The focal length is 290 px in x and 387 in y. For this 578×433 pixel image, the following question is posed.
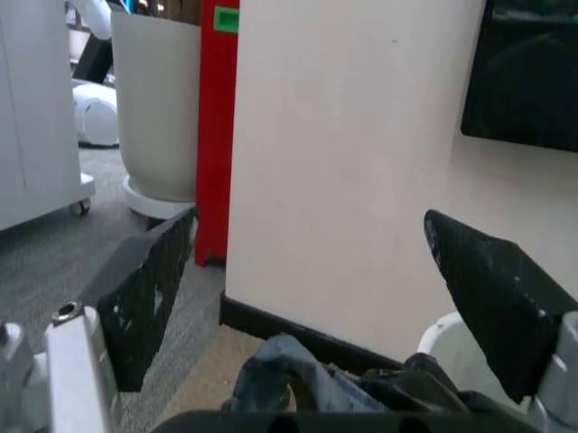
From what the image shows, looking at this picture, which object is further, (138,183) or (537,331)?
(138,183)

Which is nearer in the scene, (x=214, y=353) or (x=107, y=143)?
(x=214, y=353)

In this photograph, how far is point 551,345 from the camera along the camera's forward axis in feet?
0.237

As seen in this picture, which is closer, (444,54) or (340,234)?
(444,54)

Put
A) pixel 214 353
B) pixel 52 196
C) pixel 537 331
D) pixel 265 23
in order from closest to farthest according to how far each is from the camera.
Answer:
pixel 537 331
pixel 265 23
pixel 214 353
pixel 52 196

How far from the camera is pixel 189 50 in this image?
2.629 feet

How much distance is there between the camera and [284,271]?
0.626 m

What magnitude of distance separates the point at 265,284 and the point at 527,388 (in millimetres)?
584

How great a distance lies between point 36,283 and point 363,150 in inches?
31.33

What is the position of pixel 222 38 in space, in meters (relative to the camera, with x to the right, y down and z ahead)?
(-0.157, -0.329, 0.710)

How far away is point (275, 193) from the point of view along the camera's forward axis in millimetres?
592

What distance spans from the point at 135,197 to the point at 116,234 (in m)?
0.115

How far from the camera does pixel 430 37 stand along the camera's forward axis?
0.449 meters

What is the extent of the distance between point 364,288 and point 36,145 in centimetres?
90.3

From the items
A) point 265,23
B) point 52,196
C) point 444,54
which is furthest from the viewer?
point 52,196

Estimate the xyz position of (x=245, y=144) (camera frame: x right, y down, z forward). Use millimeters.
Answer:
(-84, -111, 587)

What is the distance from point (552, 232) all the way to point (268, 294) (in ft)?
1.666

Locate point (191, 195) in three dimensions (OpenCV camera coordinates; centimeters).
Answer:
(-30.8, -5.6, 94.9)

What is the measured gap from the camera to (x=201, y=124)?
76.7cm

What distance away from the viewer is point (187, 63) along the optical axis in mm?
809

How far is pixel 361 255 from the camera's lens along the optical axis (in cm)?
56.8

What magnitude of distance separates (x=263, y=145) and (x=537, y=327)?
1.738 feet

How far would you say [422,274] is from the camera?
1.774ft
